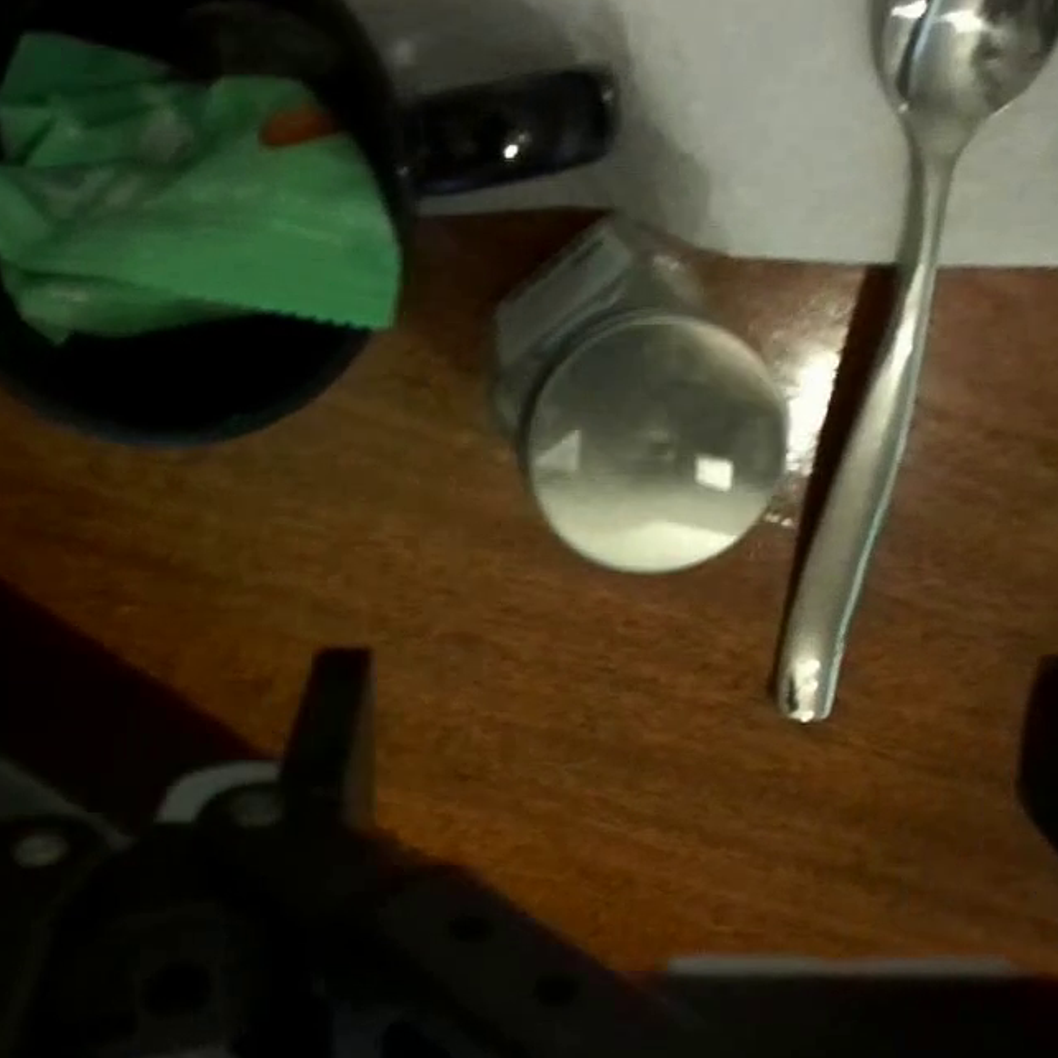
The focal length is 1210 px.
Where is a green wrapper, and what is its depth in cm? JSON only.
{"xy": [193, 231], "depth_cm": 19.1}
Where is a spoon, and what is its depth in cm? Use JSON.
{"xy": [877, 412], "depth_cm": 29.1}
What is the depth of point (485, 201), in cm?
27.7
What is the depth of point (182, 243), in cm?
19.1
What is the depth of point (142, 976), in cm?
11.2
